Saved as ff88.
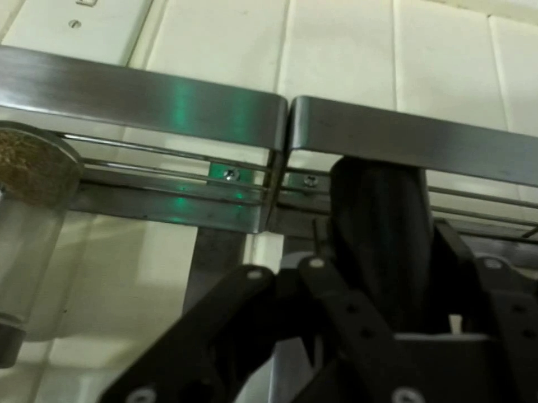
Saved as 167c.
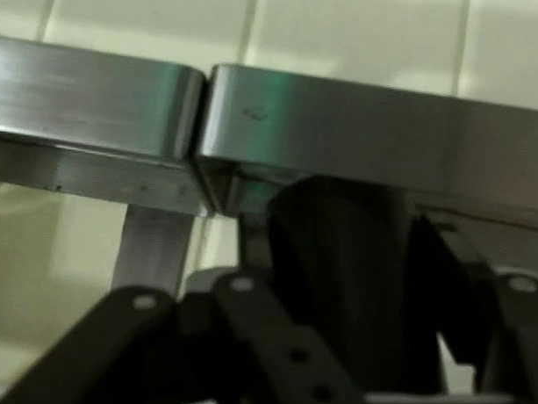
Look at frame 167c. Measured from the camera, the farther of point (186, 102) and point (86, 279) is point (86, 279).
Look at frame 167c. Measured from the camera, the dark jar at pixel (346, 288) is 14.4 cm away.
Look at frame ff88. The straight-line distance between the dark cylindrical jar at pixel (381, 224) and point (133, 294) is 12.6 cm.
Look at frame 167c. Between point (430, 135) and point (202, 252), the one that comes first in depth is point (430, 135).
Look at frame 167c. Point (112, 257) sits 23.4 cm from the camera.
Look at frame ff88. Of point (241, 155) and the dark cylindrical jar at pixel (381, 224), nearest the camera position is the dark cylindrical jar at pixel (381, 224).
